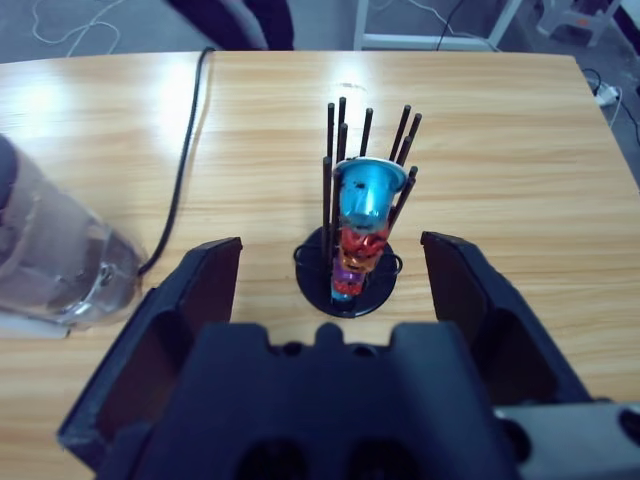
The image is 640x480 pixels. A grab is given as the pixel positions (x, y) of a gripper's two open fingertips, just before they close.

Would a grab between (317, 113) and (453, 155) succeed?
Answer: No

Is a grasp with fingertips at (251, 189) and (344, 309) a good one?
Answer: No

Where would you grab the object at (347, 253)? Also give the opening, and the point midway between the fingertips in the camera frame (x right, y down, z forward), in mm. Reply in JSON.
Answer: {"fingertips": [[301, 149], [417, 249]], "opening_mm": 87, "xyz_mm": [15, -32, 163]}

